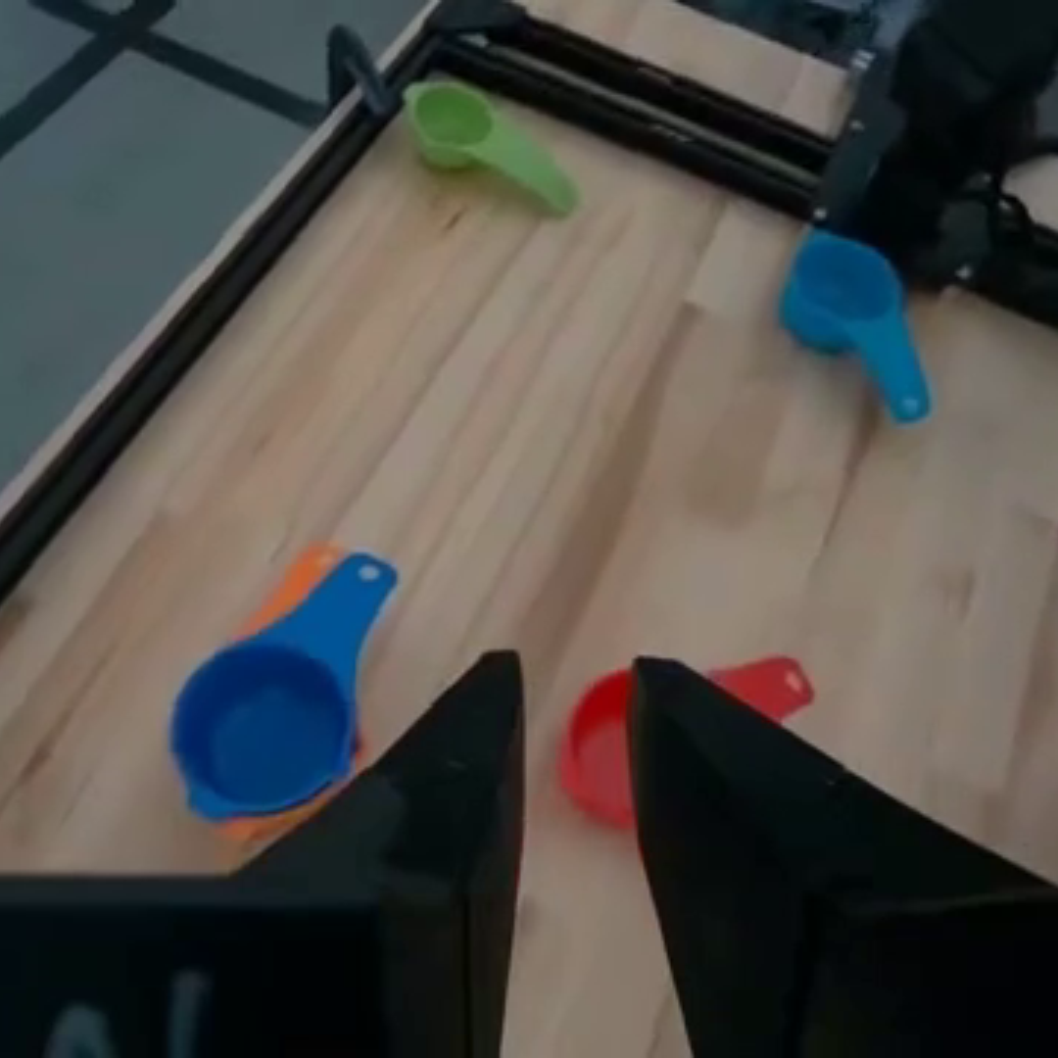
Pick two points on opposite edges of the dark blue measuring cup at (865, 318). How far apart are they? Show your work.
Real span ≈ 10.5 cm
Opposite edges: (793, 260), (918, 362)
Apparent span = √((918 - 793)² + (362 - 260)²) = 161 px
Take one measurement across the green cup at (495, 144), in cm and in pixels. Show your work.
Real span ≈ 11.7 cm
Opposite edges: (405, 108), (563, 172)
Apparent span = √((563 - 405)² + (172 - 108)²) = 170 px
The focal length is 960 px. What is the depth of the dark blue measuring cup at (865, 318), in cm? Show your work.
Distance = focal length · real span / apparent span = 960 · 10.5 / 161 = 62.6 cm
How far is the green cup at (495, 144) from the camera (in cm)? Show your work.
Distance = focal length · real span / apparent span = 960 · 11.7 / 170 = 66.1 cm
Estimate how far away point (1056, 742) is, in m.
0.531
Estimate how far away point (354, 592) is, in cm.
46.6
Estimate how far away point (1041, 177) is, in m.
0.739
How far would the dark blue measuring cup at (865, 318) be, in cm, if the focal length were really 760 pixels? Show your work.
Distance = focal length · real span / apparent span = 760 · 10.5 / 161 = 49.6 cm
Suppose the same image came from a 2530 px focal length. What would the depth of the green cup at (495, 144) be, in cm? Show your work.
Distance = focal length · real span / apparent span = 2530 · 11.7 / 170 = 174.1 cm
